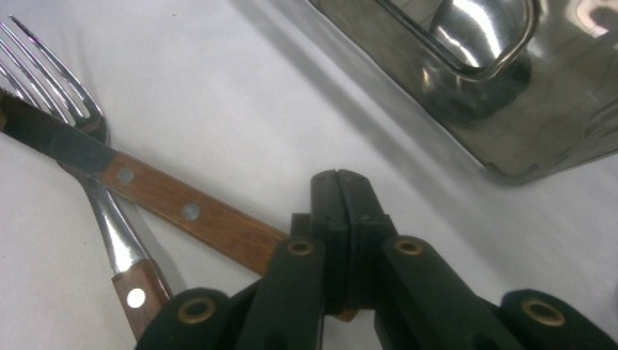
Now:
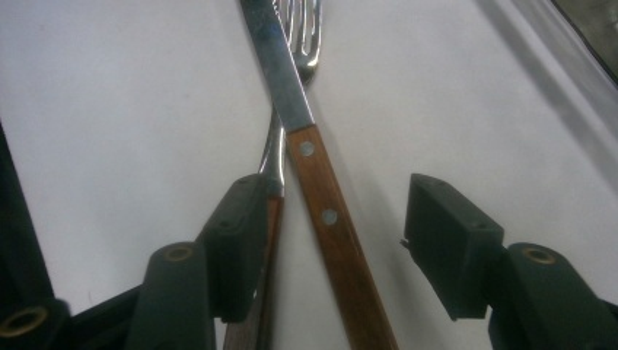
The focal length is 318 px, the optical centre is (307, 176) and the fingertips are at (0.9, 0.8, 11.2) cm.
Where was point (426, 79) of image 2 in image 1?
[228, 129]
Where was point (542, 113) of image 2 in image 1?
[353, 141]
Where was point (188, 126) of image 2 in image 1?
out of view
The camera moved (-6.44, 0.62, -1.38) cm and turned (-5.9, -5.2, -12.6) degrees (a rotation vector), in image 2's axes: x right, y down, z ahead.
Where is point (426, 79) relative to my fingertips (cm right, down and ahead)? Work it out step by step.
In image 1: (228, 129)
Lens distortion: small
With the camera's turn undone = (228, 129) rotated by (5.9, 5.2, 12.6) degrees = (272, 83)
Parallax in x = 272 - 426 = -154 px
Pixels from centre = 272 - 307 = -35 px
Depth = (focal length · move right - pixels from centre · move ahead) / parallax = (318 · (-6.44) - (-35) · (-1.38)) / (-154) = (-2047.92 - 48.3) / (-154) = -2096.22 / (-154) = 13.6 cm
Right of the camera = (x - centre x) · depth / focal length = (426 - 307) · 13.6 / 318 = 5.1 cm
Down from the camera = (y - centre y) · depth / focal length = (79 - 176) · 13.6 / 318 = -4.1 cm
Offset = (right, down, depth) - fingertips = (5.1, -4.1, 13.6) - (0.9, 0.8, 11.2) = (4.2, -4.9, 2.4) cm
Between the fingers? no
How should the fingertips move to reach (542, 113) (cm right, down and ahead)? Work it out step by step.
In image 1: (353, 141)
Lens distortion: small
With the camera's turn undone = (353, 141) rotated by (5.9, 5.2, 12.6) degrees = (394, 121)
Parallax in x = 394 - 542 = -148 px
Pixels from centre = 394 - 307 = 87 px
Depth = (focal length · move right - pixels from centre · move ahead) / parallax = (318 · (-6.44) - 87 · (-1.38)) / (-148) = (-2047.92 - (-120.06)) / (-148) = -1927.86 / (-148) = 13.0 cm
Right of the camera = (x - centre x) · depth / focal length = (542 - 307) · 13.0 / 318 = 9.6 cm
Down from the camera = (y - centre y) · depth / focal length = (113 - 176) · 13.0 / 318 = -2.6 cm
Offset = (right, down, depth) - fingertips = (9.6, -2.6, 13.0) - (0.9, 0.8, 11.2) = (8.7, -3.4, 1.8) cm
Between the fingers? no
